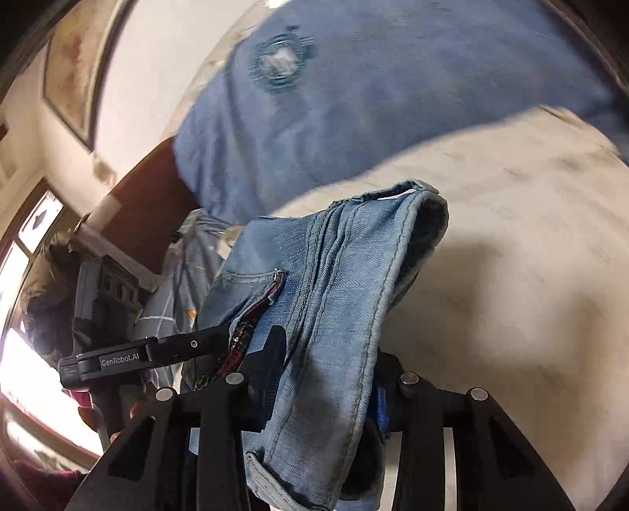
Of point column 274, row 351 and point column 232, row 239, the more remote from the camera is point column 232, row 239.
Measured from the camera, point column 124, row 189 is 619 mm away.
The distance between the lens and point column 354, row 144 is 394 mm.
